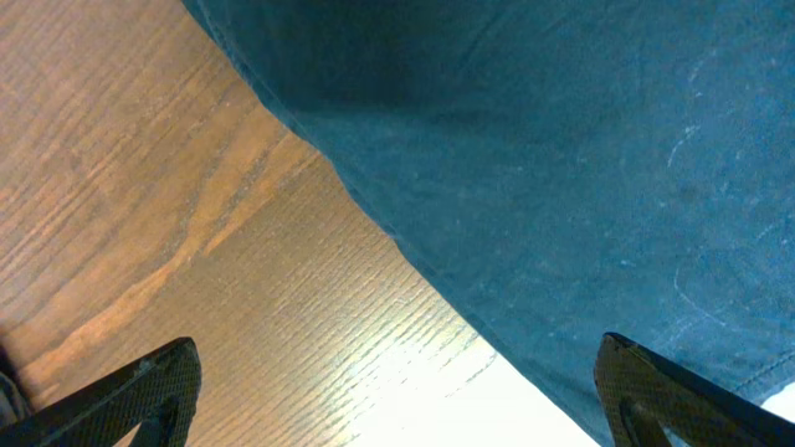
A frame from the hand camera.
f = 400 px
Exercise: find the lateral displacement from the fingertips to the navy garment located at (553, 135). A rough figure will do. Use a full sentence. I need to move sideways to line up with the navy garment located at (553, 135), and the move is 9 centimetres to the right.
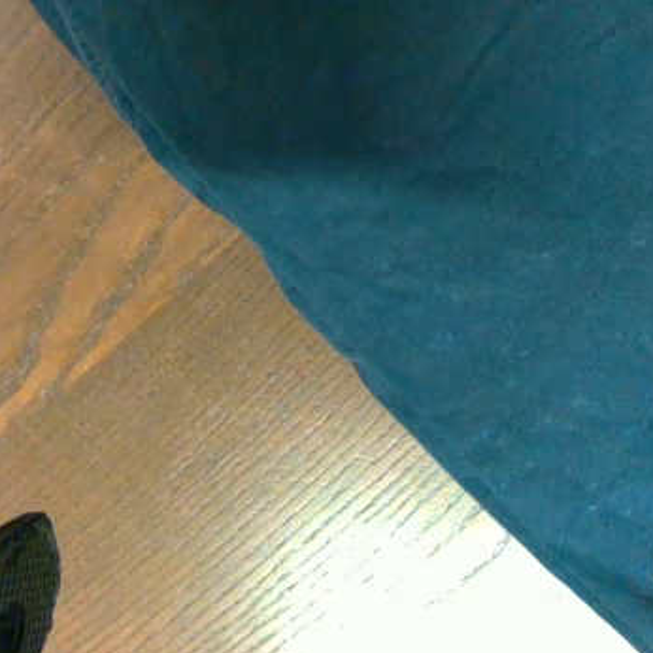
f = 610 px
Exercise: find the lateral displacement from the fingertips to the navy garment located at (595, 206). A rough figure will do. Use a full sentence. I need to move sideways to line up with the navy garment located at (595, 206), and the move is 9 centimetres to the right.
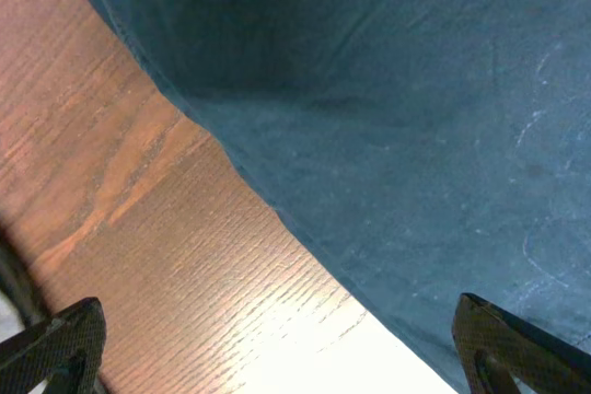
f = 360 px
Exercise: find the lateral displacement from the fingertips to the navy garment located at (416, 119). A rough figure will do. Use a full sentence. I need to move sideways to line up with the navy garment located at (416, 119), and the move is 9 centimetres to the right.
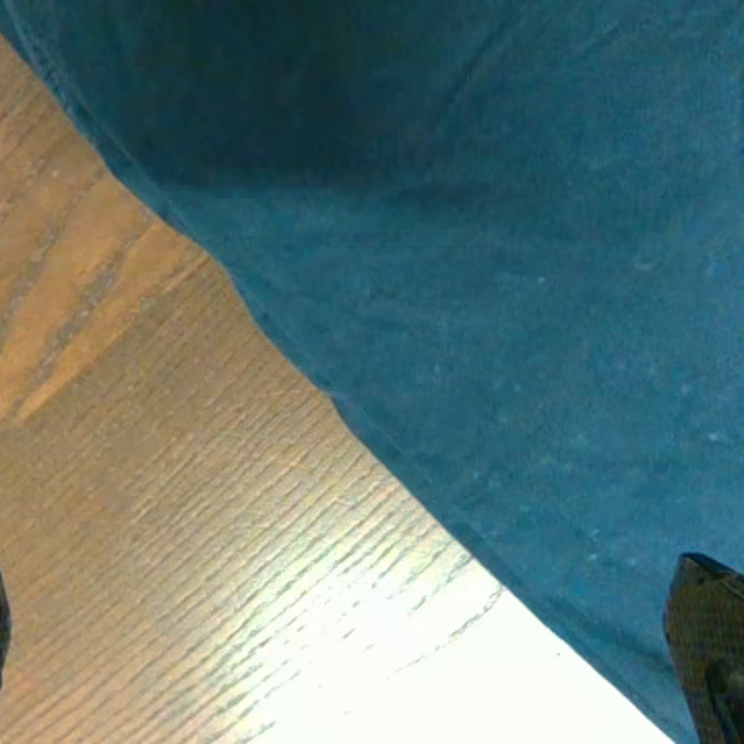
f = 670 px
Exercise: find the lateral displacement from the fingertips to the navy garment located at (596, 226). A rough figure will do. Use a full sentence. I need to move sideways to line up with the navy garment located at (596, 226), and the move is 9 centimetres to the right.
